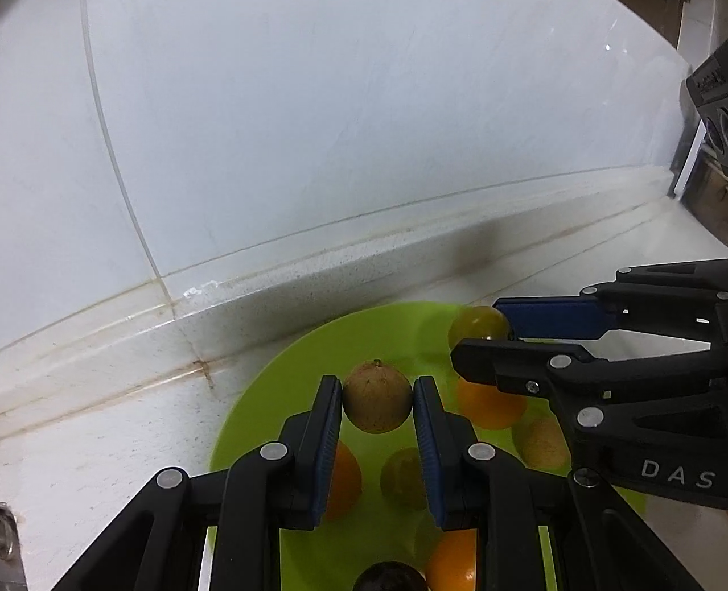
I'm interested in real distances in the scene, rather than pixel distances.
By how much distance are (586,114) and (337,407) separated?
11.91 inches

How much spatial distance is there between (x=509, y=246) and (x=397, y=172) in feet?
0.432

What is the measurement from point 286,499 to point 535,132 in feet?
0.877

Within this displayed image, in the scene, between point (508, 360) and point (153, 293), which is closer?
point (508, 360)

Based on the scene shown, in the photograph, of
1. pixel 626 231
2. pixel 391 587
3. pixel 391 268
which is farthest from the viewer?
pixel 626 231

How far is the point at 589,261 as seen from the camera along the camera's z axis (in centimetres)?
27.6

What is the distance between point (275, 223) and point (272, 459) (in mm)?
133

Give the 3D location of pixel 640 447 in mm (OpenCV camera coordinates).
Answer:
(57, 32, 51)

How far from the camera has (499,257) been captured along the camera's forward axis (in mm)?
272

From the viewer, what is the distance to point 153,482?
6.1cm

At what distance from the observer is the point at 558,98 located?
0.666 ft

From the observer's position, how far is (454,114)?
0.592ft

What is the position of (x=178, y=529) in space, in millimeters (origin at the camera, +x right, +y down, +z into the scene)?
(-38, 47, 52)

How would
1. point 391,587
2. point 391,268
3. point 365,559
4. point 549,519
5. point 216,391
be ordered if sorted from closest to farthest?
point 549,519
point 391,587
point 365,559
point 216,391
point 391,268

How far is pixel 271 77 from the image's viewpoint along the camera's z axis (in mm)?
126

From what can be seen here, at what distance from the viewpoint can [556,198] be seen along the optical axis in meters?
0.267

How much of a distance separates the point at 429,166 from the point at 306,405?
0.503 ft

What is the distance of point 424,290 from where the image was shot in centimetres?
24.5

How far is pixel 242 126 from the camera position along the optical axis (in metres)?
0.136

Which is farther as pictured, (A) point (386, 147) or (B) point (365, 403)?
(A) point (386, 147)

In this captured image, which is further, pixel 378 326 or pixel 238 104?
pixel 378 326

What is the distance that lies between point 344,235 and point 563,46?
210 mm

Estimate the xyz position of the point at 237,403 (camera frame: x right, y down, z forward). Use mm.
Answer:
(-63, 53, 159)
